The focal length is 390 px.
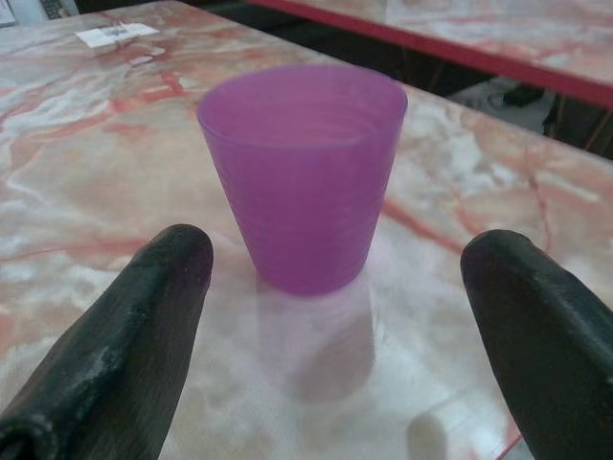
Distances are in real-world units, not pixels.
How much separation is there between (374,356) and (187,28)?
22.42 inches

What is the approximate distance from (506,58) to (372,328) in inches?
13.30

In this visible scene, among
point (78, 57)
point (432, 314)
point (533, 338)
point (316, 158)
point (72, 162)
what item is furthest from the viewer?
point (78, 57)

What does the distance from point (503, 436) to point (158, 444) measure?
0.108 metres

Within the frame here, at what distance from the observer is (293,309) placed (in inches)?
6.45

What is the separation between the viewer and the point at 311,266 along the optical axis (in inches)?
5.94

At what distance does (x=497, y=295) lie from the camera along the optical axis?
0.084 m

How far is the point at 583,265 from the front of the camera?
0.175 m

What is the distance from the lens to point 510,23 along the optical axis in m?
0.460

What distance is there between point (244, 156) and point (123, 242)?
0.121m

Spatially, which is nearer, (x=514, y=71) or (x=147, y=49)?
(x=514, y=71)

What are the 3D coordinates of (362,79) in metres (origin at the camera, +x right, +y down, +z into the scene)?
(0.020, -0.059, 0.153)

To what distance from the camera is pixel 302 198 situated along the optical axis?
12.3 cm

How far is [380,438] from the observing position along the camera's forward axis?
12.3cm

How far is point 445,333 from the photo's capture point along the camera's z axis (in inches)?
5.97

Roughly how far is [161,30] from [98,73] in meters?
0.177

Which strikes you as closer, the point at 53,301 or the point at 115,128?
the point at 53,301

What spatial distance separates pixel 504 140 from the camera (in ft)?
0.872

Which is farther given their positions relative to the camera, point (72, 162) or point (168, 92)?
point (168, 92)

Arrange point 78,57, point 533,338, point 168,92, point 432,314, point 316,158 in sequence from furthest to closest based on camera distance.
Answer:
1. point 78,57
2. point 168,92
3. point 432,314
4. point 316,158
5. point 533,338

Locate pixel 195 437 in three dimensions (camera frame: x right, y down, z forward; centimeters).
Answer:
(-3.9, 7.0, 12.6)

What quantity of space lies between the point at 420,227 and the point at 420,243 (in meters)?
0.013

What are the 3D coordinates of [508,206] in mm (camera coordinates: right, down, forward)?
(107, -11, 210)
